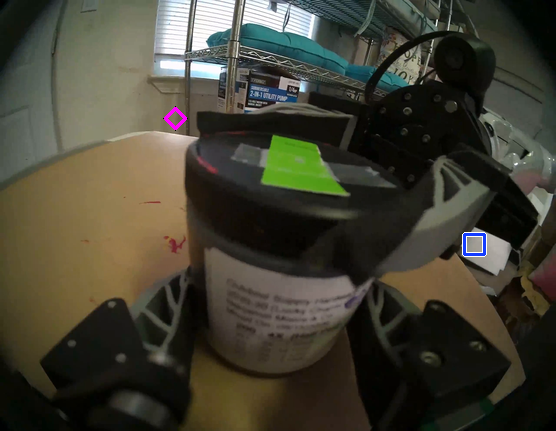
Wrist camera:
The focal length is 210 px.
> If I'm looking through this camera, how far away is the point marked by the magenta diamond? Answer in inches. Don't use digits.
thirty-six inches
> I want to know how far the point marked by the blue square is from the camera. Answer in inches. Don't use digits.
fifty-seven inches
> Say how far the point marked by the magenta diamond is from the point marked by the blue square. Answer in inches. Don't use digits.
eighty-eight inches
